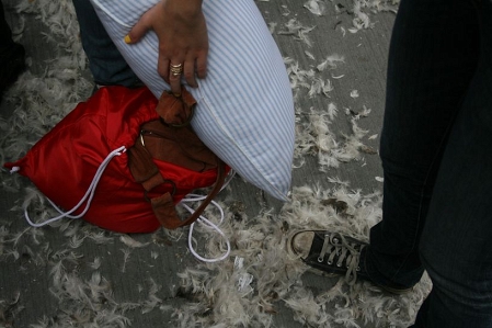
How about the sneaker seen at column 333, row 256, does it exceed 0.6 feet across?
No.
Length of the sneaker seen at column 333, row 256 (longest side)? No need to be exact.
1 foot.
